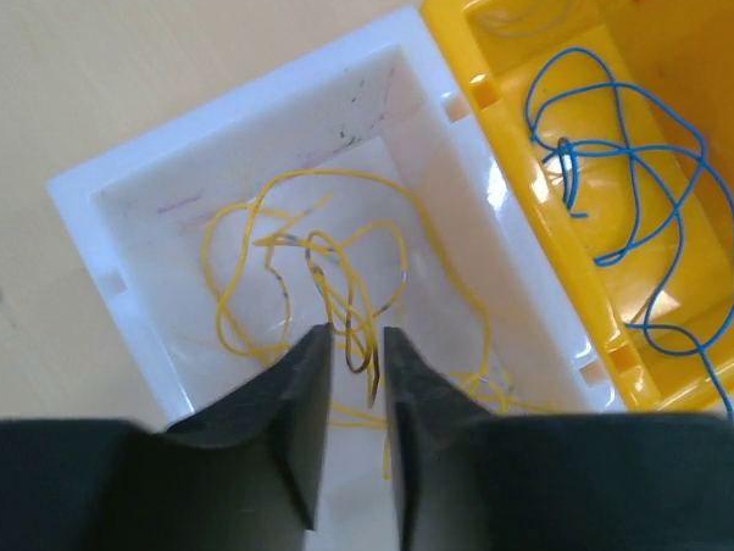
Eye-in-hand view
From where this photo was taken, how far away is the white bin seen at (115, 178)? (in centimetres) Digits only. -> 13.6
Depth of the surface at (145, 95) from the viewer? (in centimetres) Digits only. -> 21.3
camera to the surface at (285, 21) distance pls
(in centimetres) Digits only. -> 21.7
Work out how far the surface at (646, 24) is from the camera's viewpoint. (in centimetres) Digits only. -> 20.0
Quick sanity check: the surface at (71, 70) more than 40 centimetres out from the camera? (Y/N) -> N
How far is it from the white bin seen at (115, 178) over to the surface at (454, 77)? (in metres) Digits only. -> 0.102
